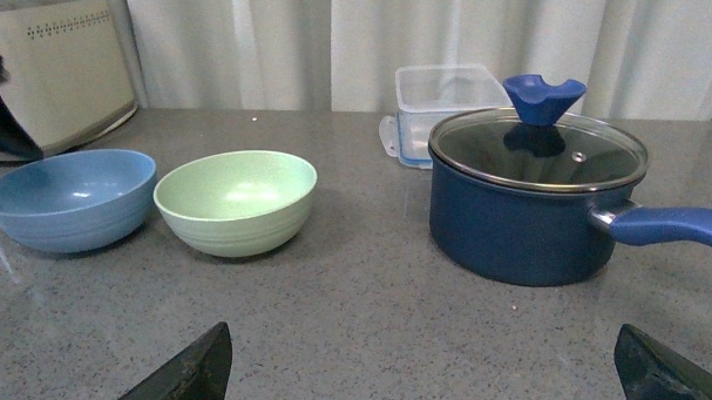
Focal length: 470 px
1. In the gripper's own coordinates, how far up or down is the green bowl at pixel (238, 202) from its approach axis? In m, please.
Down 0.129 m.
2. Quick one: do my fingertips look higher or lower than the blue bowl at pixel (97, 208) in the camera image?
Lower.
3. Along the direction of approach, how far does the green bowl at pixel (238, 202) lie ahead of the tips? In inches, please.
12.6 in.
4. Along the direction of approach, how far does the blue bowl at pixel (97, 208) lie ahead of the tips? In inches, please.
9.7 in.
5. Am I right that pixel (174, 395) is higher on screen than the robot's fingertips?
No.
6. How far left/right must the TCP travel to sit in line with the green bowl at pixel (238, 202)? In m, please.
Left 0.139 m.
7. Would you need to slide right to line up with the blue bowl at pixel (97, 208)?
No.
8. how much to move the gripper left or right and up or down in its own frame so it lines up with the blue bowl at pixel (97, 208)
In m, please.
Left 0.226 m; down 0.097 m.
